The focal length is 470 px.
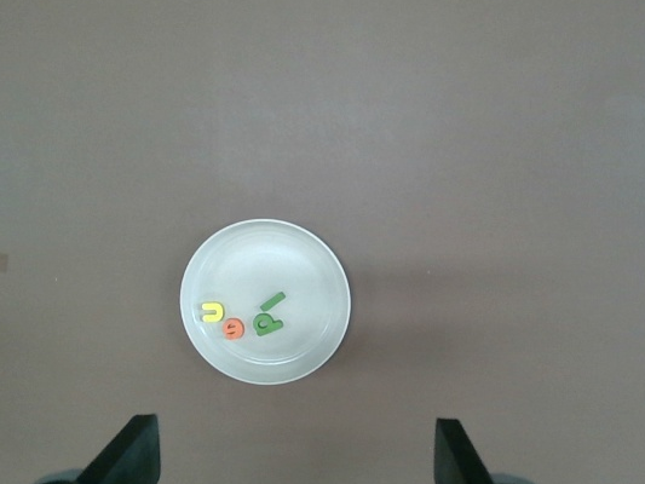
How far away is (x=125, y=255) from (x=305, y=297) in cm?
22.4

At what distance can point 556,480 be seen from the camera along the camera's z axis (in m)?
0.57

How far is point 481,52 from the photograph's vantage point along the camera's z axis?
0.53 metres

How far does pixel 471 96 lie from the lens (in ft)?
1.75

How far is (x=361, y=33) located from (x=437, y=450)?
49.1 centimetres

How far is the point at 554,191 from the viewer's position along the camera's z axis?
541 mm

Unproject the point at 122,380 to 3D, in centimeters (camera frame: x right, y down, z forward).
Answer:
(-25.2, 17.5, 58.7)

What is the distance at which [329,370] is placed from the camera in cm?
57.4

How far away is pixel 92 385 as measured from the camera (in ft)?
1.93

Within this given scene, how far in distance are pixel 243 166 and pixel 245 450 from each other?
0.36 meters

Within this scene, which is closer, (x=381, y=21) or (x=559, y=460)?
(x=381, y=21)

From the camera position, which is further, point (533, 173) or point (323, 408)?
point (323, 408)

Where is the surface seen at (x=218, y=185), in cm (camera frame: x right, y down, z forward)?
(-12.2, -6.6, 55.6)

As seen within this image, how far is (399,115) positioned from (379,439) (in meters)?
0.40

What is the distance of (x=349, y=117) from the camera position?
1.777 feet

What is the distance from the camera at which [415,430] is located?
1.891 feet

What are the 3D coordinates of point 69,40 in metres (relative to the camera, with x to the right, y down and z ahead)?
(-0.289, -0.230, 0.544)

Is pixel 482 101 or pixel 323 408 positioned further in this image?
pixel 323 408

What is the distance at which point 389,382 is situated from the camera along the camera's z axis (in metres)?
0.57

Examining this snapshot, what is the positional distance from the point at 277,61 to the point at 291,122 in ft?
0.23

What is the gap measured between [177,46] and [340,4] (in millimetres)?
191
